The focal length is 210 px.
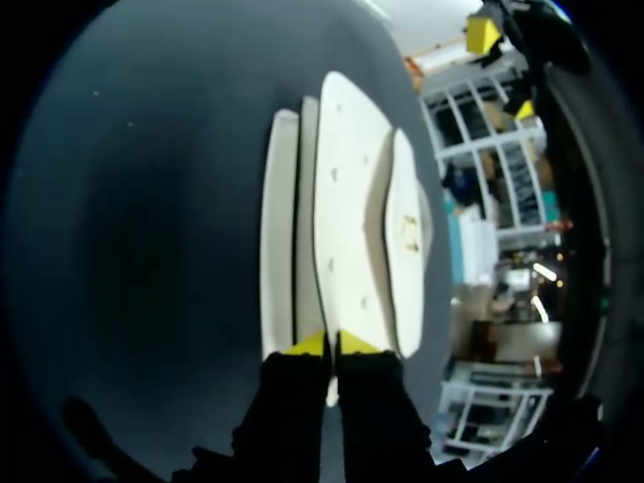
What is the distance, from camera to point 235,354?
0.375ft

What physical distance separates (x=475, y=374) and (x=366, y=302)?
11.285 feet

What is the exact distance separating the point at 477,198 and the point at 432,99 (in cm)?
196.8

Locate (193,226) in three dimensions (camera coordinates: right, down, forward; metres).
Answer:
(-0.081, -0.014, 0.106)

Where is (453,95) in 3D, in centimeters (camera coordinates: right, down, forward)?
(211.1, -272.6, 255.9)

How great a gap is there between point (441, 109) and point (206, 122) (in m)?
4.151

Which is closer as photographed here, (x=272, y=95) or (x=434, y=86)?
(x=272, y=95)

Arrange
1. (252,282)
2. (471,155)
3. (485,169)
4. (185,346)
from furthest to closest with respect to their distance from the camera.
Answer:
(471,155), (485,169), (252,282), (185,346)

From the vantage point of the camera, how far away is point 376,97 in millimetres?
274

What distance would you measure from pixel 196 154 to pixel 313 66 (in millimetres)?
185

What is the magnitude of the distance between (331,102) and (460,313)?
4109mm

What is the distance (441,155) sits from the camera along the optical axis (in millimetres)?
2551

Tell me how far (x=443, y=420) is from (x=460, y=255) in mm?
2423

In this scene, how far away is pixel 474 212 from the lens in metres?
2.354

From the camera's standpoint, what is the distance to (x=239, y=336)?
0.118 meters

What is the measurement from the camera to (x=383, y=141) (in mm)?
147

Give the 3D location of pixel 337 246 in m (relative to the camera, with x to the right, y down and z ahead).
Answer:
(0.002, -0.002, 0.107)

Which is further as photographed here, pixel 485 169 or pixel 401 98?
pixel 485 169

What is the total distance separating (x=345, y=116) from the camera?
0.374 ft

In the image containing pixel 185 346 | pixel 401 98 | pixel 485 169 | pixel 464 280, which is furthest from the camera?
pixel 485 169

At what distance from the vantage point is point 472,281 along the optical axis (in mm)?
1386

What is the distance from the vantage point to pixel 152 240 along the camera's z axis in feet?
0.286
